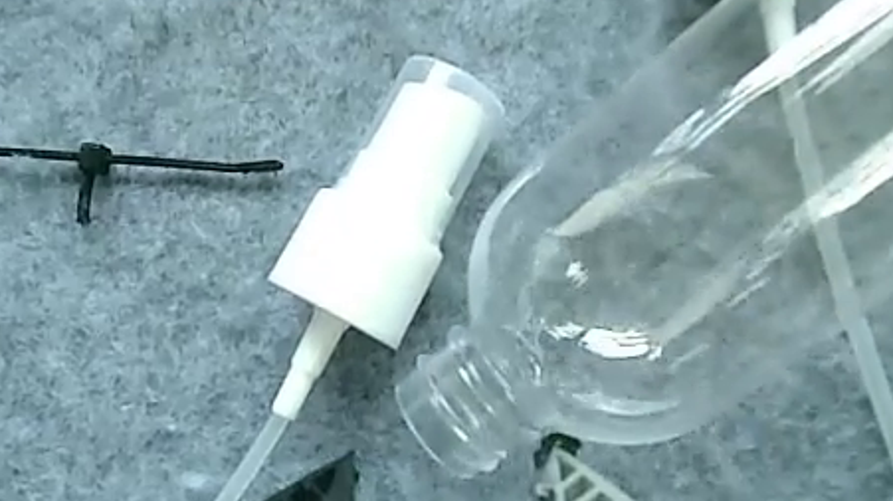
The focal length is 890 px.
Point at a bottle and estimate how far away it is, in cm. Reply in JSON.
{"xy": [648, 280], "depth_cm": 13.6}
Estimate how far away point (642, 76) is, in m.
0.144
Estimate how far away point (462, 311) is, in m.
0.148
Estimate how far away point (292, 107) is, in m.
0.156
